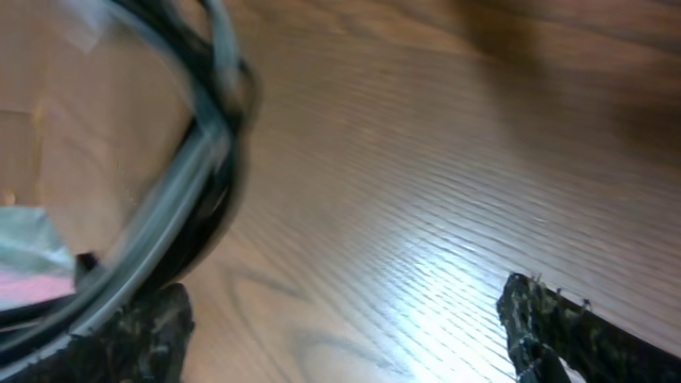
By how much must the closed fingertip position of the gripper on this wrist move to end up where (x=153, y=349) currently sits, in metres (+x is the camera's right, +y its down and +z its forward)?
(-0.044, 0.003, -0.013)

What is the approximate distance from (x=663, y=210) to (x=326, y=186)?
0.556 feet

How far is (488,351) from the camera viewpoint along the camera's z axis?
6.80 inches

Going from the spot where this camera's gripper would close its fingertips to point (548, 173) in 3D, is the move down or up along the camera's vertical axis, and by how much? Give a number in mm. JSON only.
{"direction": "up", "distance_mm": 42}

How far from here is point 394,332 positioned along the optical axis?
0.678 ft

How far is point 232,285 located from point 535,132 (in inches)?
10.45

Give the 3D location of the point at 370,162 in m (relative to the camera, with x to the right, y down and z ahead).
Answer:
(0.021, -0.017, 0.212)

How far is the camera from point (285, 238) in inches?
10.36

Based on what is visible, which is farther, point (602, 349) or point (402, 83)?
point (402, 83)

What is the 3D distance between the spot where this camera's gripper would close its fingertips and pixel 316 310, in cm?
16.0

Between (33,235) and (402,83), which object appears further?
(33,235)

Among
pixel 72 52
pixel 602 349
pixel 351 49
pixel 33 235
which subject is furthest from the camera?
pixel 33 235

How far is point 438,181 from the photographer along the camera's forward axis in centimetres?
18.6

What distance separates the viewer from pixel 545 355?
8.4cm

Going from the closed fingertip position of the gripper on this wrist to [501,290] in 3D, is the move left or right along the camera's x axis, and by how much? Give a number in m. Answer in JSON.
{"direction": "right", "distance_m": 0.081}

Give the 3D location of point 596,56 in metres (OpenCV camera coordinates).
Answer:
(0.107, -0.055, 0.142)

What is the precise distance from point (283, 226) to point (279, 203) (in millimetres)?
17

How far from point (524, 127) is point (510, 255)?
2.41 inches

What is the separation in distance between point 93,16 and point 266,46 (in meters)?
0.41

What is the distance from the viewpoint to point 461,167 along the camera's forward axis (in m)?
0.18

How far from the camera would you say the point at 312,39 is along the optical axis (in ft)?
0.78

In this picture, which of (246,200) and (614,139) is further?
(246,200)

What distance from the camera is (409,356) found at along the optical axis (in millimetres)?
201

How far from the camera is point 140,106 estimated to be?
0.41 metres

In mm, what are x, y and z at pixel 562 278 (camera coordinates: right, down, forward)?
(100, 39, 152)

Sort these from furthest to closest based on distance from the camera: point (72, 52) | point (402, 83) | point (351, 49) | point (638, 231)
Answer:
point (72, 52) → point (351, 49) → point (402, 83) → point (638, 231)

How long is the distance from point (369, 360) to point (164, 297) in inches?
6.58
